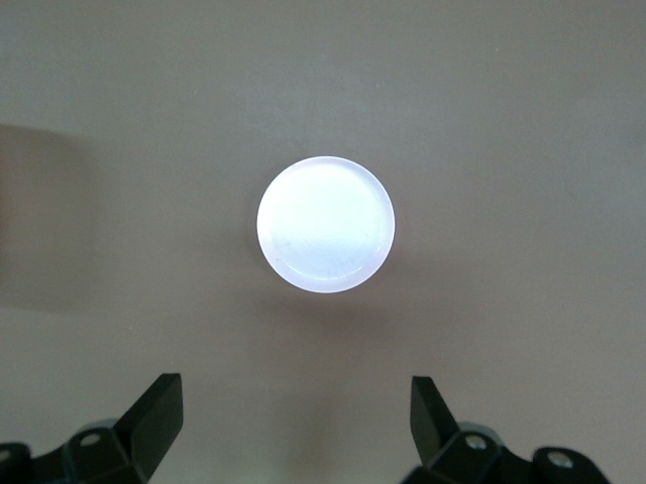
Nearer to camera: point [318, 78], or point [565, 430]? -> point [318, 78]
the depth at point [287, 420]? -> 23.5 in
Find the distance between point [351, 121] and the camera. -> 20.5 in
